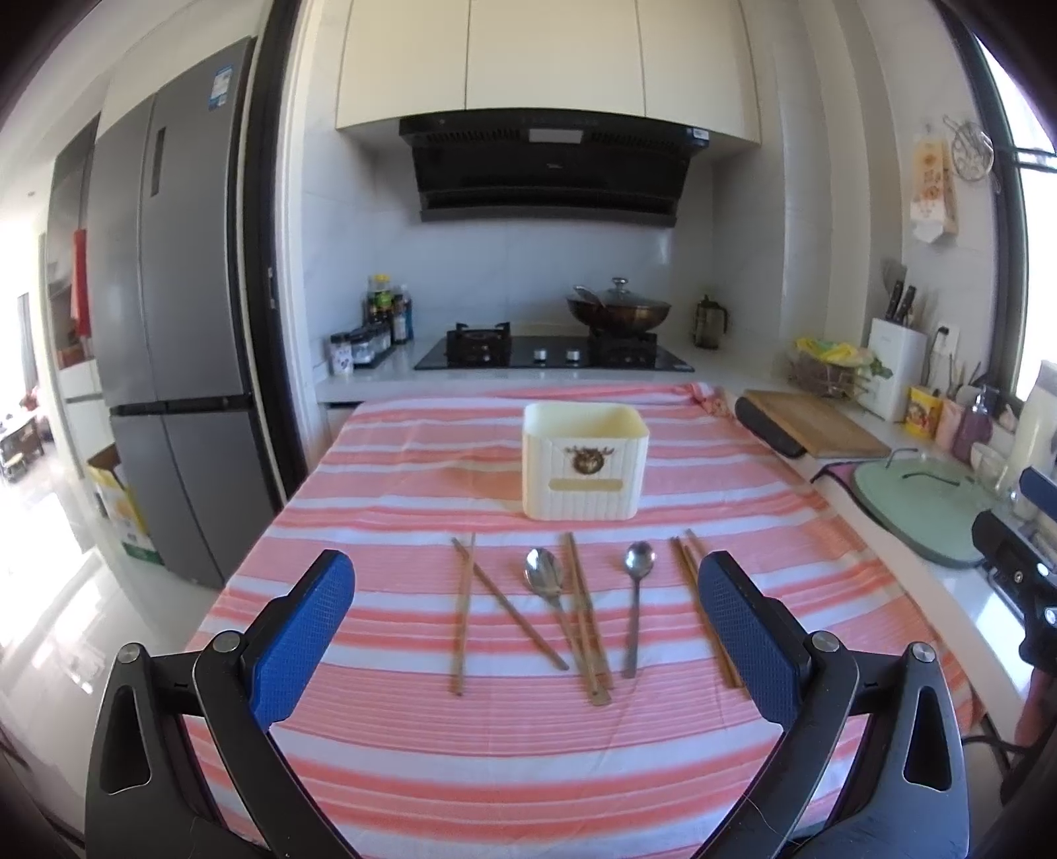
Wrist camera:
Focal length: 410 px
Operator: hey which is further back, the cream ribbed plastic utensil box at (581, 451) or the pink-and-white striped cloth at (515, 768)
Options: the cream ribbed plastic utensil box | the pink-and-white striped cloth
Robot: the cream ribbed plastic utensil box
